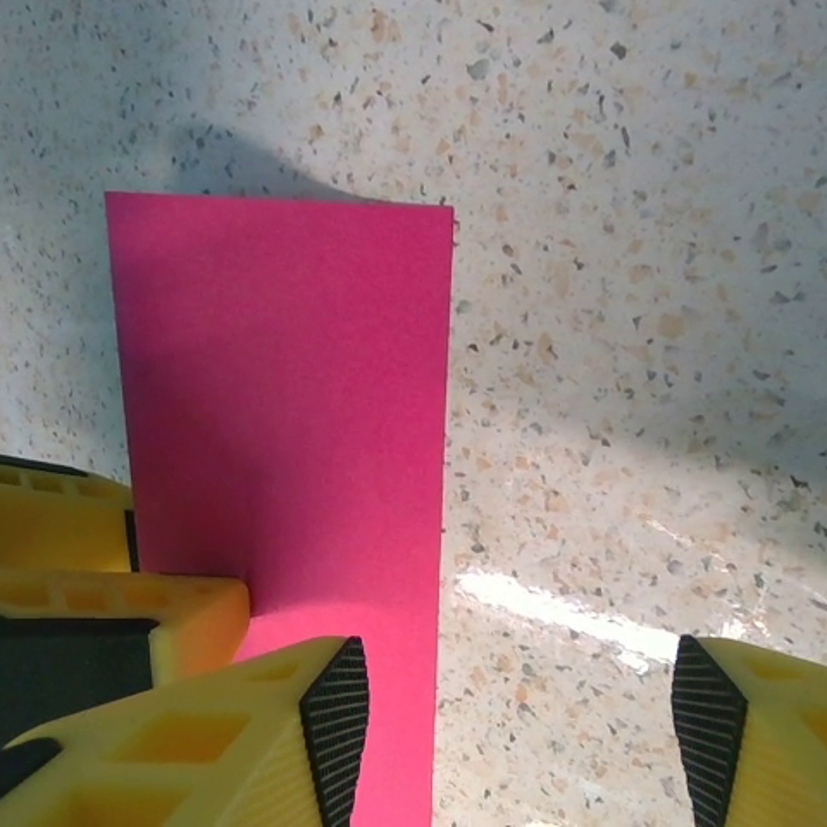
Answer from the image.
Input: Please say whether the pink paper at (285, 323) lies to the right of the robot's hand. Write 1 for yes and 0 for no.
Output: 0
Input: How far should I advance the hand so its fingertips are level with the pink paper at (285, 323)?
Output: 0.078 meters ahead.
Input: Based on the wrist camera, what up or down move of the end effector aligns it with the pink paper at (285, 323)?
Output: Approximately 0.025 meters up.
